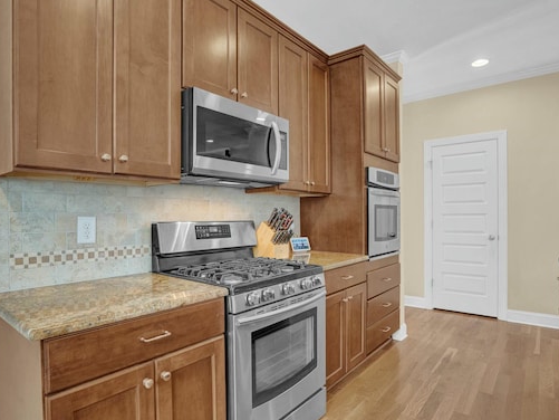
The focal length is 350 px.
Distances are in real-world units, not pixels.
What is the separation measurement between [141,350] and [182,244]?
0.87 metres

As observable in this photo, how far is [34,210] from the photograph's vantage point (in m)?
1.55

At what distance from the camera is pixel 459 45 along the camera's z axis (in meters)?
3.18

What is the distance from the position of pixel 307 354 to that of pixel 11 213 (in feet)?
5.34

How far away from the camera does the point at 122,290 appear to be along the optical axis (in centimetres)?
149

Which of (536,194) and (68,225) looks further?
(536,194)

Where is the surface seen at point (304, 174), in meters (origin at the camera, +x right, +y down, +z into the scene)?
(0.18, -0.26, 2.63)

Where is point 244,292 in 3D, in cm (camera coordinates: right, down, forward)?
(-16, 38, 160)

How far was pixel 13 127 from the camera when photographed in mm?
1252

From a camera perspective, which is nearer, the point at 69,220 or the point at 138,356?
the point at 138,356

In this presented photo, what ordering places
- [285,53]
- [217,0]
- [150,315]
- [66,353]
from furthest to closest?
[285,53] → [217,0] → [150,315] → [66,353]

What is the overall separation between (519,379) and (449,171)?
2444mm

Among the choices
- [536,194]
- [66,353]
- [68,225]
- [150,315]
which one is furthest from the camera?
[536,194]

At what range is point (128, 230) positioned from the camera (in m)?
1.87

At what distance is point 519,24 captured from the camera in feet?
9.29

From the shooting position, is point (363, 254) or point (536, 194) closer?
point (363, 254)

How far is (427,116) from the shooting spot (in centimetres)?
449

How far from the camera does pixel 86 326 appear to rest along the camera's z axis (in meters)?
1.09

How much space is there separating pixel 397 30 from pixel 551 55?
1.77m

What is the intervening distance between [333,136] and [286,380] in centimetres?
191

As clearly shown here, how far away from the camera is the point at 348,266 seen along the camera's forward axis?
2473mm

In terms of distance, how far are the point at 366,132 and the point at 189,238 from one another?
1639 millimetres

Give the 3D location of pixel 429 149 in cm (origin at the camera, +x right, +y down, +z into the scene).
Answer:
(189, -77, 445)
